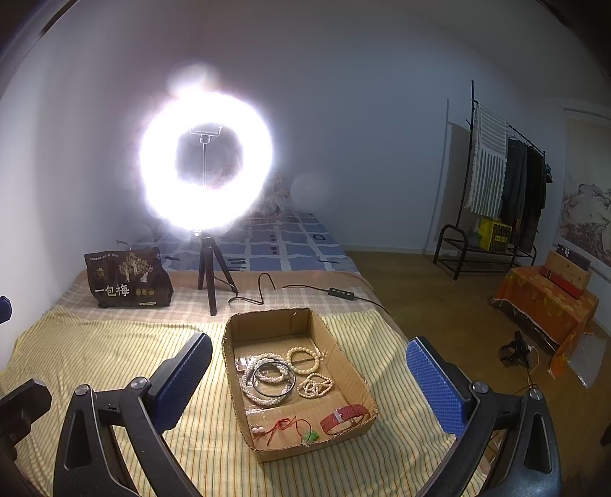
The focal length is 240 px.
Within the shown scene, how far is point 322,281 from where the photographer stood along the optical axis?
2.306ft

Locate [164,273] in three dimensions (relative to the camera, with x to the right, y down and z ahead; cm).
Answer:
(-34.3, 1.8, 49.1)

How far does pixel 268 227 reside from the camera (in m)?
1.261

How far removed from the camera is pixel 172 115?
1.087 ft

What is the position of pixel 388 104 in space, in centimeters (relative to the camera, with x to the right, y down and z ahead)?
(65.2, -130.4, 149.2)

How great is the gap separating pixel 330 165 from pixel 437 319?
1310 mm

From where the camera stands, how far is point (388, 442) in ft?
0.823

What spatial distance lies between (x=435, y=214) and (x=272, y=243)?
66.56 inches

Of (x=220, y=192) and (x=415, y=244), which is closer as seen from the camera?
(x=220, y=192)

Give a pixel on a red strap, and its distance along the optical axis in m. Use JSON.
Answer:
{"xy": [343, 418], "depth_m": 0.241}

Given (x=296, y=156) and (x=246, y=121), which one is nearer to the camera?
(x=246, y=121)

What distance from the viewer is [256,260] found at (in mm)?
846

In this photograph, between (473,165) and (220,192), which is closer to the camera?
(220,192)

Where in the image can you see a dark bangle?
(273, 380)

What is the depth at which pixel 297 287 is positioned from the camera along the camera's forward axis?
65.6 cm

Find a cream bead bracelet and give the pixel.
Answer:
(303, 359)

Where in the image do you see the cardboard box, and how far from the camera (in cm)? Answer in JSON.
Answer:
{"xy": [346, 367], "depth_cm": 33.7}

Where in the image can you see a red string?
[284, 424]

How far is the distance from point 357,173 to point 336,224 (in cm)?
45.6

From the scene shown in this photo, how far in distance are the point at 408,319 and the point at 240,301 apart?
92.9 centimetres

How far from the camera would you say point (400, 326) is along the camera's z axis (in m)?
1.097

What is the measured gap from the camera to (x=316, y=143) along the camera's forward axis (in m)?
1.590
